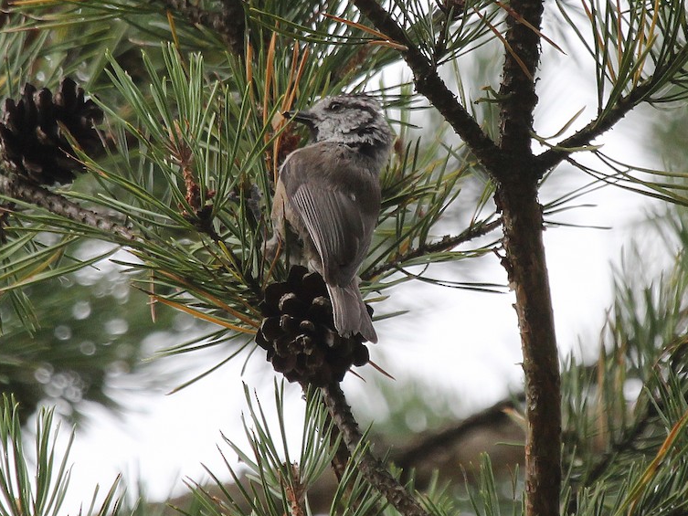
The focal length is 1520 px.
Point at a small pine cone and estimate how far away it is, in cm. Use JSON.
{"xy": [306, 331], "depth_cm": 58.4}
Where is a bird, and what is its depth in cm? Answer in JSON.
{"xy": [337, 197], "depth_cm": 70.1}
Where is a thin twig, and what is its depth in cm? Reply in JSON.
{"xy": [416, 65], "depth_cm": 53.0}
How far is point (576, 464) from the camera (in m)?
0.681
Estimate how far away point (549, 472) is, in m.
0.542
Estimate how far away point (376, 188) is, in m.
0.714
